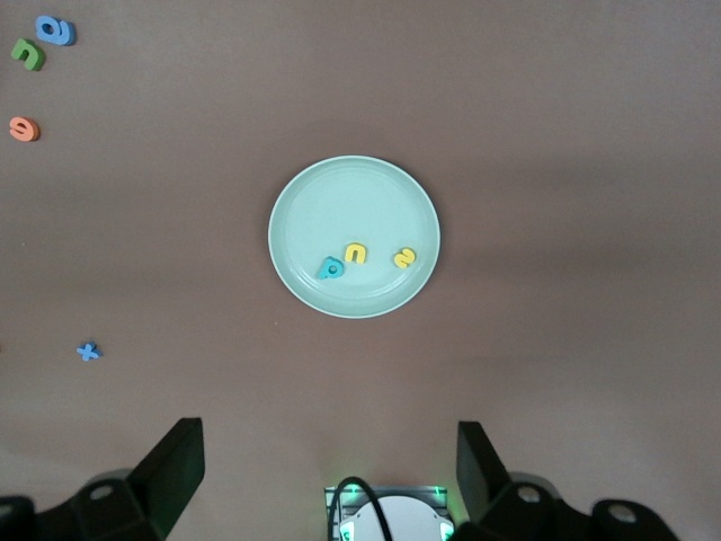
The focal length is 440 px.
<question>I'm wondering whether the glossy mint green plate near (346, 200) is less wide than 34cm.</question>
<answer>yes</answer>
